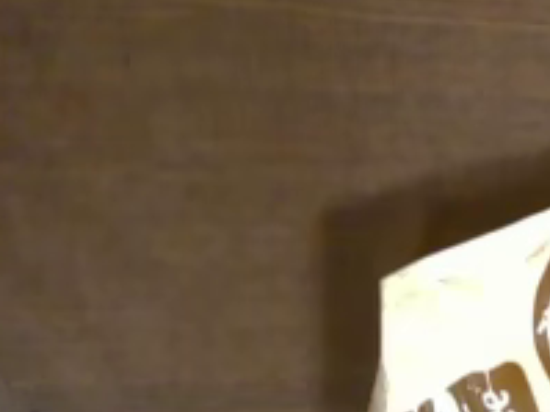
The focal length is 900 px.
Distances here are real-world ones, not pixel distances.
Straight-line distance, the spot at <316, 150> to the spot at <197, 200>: 0.045m.
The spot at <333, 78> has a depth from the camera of 0.321m.
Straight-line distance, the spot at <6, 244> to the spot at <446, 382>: 0.157m.
